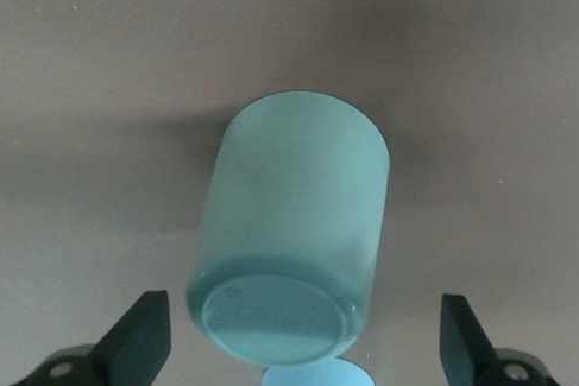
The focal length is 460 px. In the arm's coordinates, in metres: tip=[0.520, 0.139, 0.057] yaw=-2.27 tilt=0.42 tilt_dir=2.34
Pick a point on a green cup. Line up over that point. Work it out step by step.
Green cup: pixel (297, 220)
Where the gripper would land: (310, 304)
Offset right in the image ≈ -0.002 m
Offset up in the image ≈ 0.044 m
Image right, in the arm's axes = (cos(yaw), sin(yaw)) = (cos(-2.27), sin(-2.27)) = (-0.644, -0.765)
Image up, in the arm's axes = (-sin(yaw), cos(yaw)) = (0.765, -0.644)
Move = offset right × image right + offset up × image up = -0.002 × (-0.644, -0.765) + 0.044 × (0.765, -0.644) = (0.035, -0.027) m
New position = tip + move = (0.520, 0.139) + (0.035, -0.027) = (0.555, 0.112) m
Distance to move = √(0.035² + (-0.027)²) = 0.044 m
Lined up before moving (within 0.02 m)? 0.044 ≥ 0.02, so no
